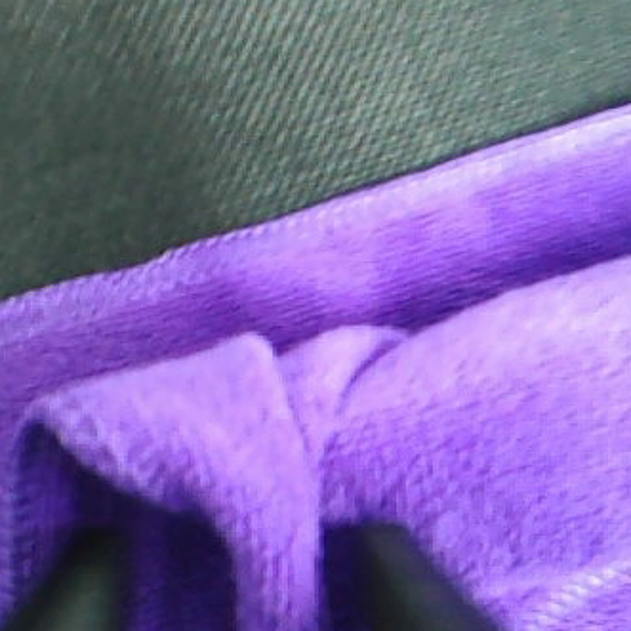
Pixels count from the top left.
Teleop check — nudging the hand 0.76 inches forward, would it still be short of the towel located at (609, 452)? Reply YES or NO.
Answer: NO
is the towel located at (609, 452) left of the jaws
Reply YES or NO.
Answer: NO
